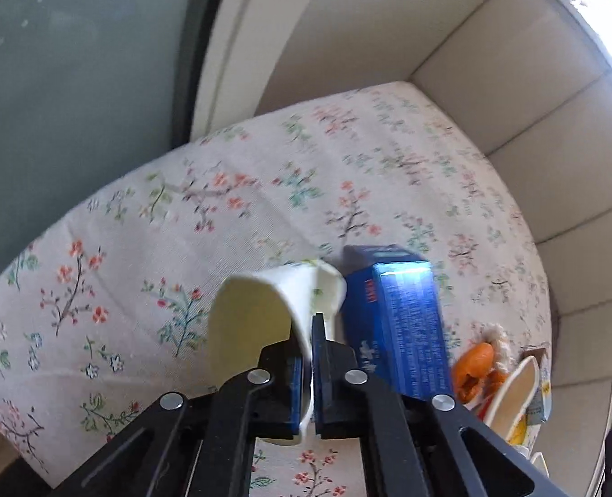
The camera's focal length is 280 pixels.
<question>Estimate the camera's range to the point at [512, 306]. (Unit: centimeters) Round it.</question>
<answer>30 centimeters</answer>
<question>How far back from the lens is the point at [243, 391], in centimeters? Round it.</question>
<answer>7 centimeters</answer>
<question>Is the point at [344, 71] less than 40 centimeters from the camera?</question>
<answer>no</answer>
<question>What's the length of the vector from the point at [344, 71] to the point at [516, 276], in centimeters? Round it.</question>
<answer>54 centimeters</answer>
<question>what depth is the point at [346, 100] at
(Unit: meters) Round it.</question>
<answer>0.29 meters</answer>
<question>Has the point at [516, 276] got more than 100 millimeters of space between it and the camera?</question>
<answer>yes</answer>
